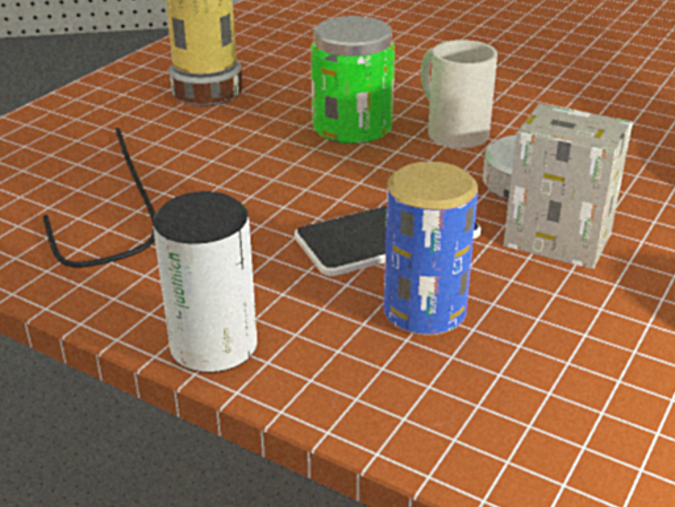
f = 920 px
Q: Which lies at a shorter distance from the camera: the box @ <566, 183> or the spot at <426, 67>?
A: box @ <566, 183>
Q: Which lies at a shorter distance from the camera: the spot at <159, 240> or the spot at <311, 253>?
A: spot at <159, 240>
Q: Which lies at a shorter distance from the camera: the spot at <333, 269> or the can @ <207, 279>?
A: can @ <207, 279>
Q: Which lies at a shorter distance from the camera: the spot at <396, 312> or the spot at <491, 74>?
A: spot at <396, 312>
